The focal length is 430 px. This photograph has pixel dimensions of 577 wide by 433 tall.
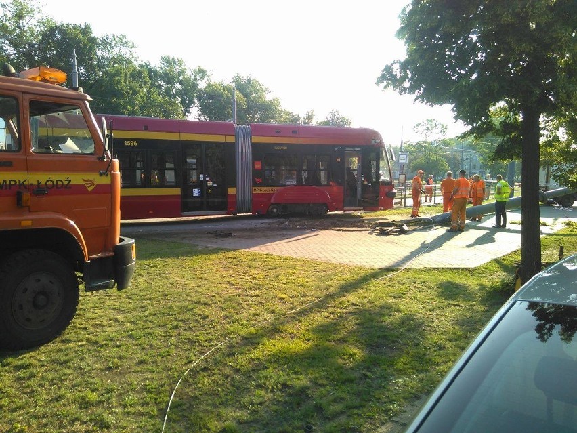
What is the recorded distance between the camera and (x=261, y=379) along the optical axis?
3.85 m

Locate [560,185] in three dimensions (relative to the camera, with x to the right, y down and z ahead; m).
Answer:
(5.32, -0.61, 8.35)

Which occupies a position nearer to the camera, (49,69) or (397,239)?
(49,69)

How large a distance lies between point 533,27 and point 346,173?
11.5 metres

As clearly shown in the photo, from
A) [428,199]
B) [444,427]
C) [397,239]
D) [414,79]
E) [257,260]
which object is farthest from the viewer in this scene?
[428,199]

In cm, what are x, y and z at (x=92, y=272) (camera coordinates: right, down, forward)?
(-240, 69, 522)

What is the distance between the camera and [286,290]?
6.61m

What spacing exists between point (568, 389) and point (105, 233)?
4958 millimetres

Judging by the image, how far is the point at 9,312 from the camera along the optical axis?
172 inches

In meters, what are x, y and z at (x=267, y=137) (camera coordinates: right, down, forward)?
(-0.80, -2.94, 15.97)

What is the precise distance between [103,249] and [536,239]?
6.30 metres

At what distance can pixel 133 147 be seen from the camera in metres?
14.0

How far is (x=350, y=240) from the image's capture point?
11672 millimetres

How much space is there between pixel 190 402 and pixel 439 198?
30943 mm

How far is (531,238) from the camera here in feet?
21.8

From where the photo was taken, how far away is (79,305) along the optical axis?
19.6 ft

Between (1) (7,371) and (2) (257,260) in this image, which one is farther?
(2) (257,260)

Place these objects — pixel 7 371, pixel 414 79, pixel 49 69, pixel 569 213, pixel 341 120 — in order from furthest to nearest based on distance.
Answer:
pixel 341 120 > pixel 569 213 > pixel 414 79 > pixel 49 69 > pixel 7 371

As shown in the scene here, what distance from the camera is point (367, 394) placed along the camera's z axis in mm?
3623

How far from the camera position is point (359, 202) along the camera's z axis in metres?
17.4

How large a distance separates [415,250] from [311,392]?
23.6 feet

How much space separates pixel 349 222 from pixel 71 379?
12.7 m

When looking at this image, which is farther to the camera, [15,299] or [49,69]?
[49,69]
